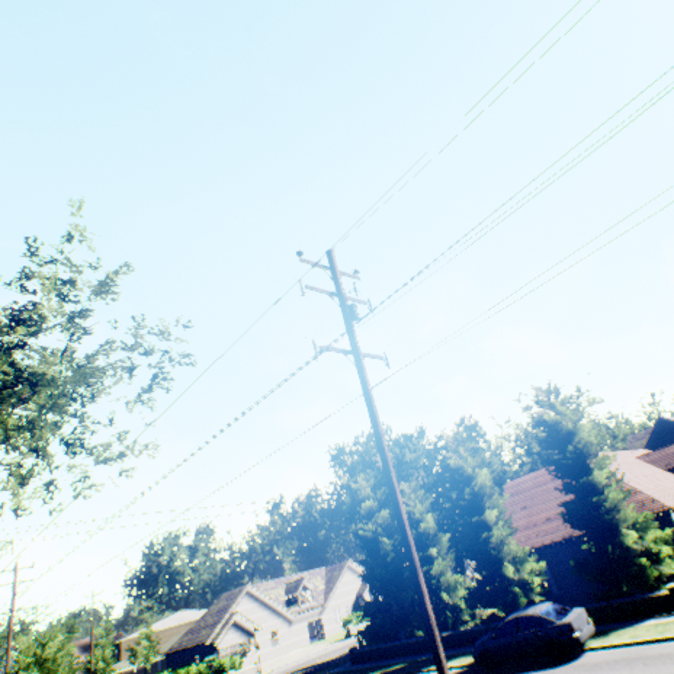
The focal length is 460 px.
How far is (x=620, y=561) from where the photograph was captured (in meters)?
20.1

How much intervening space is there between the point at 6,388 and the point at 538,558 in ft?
88.9

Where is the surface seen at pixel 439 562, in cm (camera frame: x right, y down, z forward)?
(620, 1338, 2688)

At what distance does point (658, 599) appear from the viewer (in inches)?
675

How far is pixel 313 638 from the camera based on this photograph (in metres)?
60.8

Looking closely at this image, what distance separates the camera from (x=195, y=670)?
44606 mm

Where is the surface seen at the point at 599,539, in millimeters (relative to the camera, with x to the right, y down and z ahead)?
(12213, 9434, 20292)

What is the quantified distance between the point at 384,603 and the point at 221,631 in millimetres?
27829

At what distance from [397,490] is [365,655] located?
25.1 metres

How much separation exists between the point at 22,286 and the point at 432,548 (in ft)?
80.8

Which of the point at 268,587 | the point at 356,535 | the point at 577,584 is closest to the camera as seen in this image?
the point at 577,584

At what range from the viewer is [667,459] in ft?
98.7

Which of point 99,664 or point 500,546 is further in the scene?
point 99,664

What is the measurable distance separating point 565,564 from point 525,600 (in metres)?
3.99

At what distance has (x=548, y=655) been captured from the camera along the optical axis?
1624 cm

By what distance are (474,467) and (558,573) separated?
6957 millimetres

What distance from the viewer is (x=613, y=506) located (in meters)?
20.0

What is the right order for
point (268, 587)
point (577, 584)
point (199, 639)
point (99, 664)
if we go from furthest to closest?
point (99, 664) → point (268, 587) → point (199, 639) → point (577, 584)

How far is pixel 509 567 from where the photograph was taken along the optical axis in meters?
22.9

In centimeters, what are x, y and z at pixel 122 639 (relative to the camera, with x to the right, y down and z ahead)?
(-3543, 5151, 8326)

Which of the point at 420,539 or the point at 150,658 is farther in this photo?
the point at 150,658

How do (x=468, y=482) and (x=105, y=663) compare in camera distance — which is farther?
(x=105, y=663)

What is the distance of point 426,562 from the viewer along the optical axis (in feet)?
89.7
